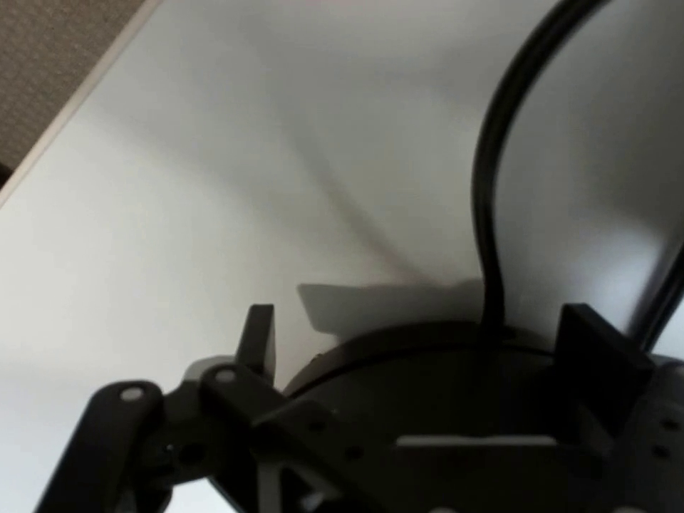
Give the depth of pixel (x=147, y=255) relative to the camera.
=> 161 millimeters.
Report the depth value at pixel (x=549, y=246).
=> 164 millimeters.
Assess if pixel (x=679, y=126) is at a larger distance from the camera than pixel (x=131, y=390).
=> Yes.
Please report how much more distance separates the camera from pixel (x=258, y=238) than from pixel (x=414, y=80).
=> 32 millimeters.
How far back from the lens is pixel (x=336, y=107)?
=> 130 millimeters.
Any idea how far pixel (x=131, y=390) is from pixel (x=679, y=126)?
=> 145 millimeters.
